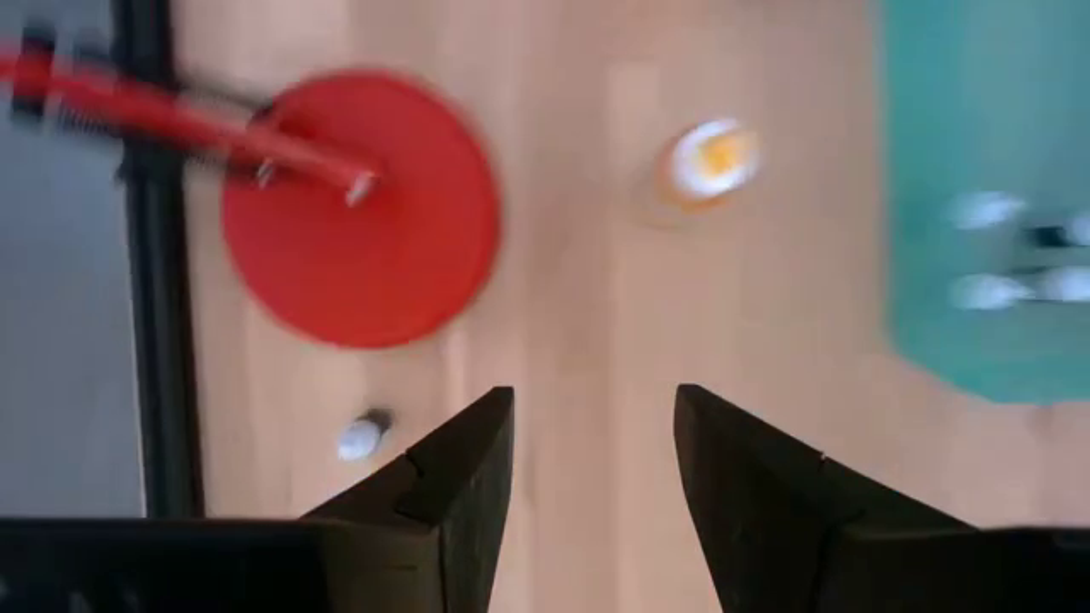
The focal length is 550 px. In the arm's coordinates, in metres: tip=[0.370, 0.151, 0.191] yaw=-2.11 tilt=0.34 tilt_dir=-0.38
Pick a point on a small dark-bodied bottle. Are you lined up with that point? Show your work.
Small dark-bodied bottle: at (360, 436)
Spot straight below the gripper: (590, 342)
Gap right in the picture ~ -0.124 m
Gap up in the picture ~ -0.050 m
Picture right, in the arm's axes = (cos(yaw), sin(yaw)) = (cos(-2.11), sin(-2.11)) = (-0.513, -0.858)
Picture up, in the arm's axes = (-sin(yaw), cos(yaw)) = (0.858, -0.513)
Move = gap right * picture right + gap up * picture up = -0.124 * (-0.513, -0.858) + (-0.050) * (0.858, -0.513) = (0.021, 0.132) m
Target = tip + move = (0.370, 0.151) + (0.021, 0.132) = (0.391, 0.283) m
Distance to move = sqrt(0.021**2 + 0.132**2) = 0.134 m
Lined up (within 0.02 m)? 0.134 >= 0.02, so no
